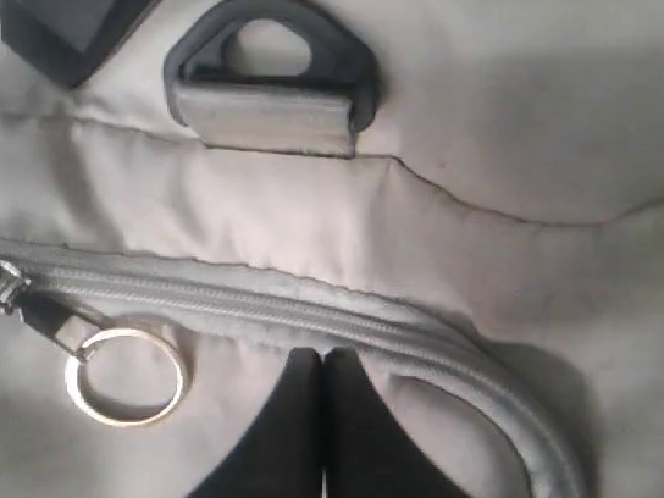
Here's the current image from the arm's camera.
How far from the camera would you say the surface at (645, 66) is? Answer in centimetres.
Around 12.0 cm.
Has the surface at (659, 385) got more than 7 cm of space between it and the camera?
Yes.
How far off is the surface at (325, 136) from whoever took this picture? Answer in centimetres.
Around 13.2 cm.
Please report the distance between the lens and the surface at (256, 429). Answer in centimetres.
Around 8.7 cm.
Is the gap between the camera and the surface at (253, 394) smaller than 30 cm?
Yes.
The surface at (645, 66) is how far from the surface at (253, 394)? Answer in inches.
Around 4.6 in.
